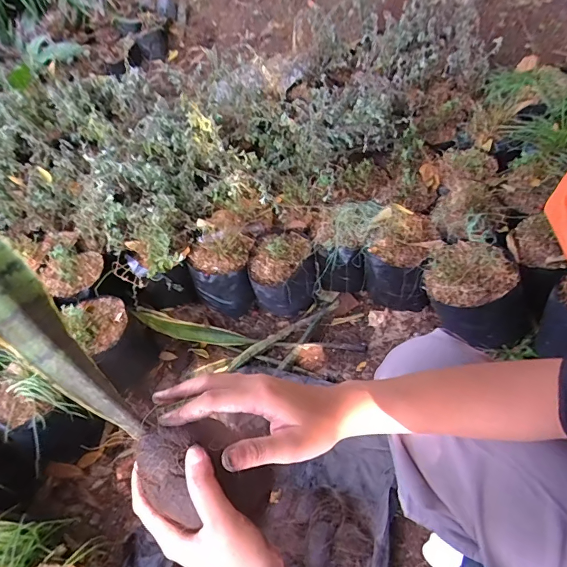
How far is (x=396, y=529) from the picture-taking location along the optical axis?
2.114 ft

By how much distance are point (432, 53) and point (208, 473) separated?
3.723 ft

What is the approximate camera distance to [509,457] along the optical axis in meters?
0.364

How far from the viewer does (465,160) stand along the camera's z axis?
866 millimetres

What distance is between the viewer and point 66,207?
0.994 metres

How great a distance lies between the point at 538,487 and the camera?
0.362 m

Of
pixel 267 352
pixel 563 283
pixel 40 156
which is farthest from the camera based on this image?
pixel 40 156

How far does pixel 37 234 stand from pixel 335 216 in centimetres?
75.0

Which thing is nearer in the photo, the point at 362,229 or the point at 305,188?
the point at 362,229

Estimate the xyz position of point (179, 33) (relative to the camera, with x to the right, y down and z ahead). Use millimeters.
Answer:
(-488, -1175, 1873)

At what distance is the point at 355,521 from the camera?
0.659 meters

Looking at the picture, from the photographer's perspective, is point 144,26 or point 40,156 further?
point 144,26

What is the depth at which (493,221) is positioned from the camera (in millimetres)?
755

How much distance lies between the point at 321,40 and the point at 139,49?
3.193 ft

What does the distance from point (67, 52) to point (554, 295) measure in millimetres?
1479

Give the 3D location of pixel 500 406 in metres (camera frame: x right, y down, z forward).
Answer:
(0.182, 0.103, 0.336)

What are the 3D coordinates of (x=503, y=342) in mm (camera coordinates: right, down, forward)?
(404, 108, 733)

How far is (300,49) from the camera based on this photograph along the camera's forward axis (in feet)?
4.929

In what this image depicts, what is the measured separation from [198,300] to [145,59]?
134.2 cm

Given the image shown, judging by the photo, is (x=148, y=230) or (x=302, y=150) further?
(x=302, y=150)

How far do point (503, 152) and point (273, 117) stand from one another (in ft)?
1.816

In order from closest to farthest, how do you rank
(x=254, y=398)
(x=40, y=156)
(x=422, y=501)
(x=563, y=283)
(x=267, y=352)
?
(x=254, y=398)
(x=422, y=501)
(x=563, y=283)
(x=267, y=352)
(x=40, y=156)

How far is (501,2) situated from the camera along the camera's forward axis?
1.202 metres
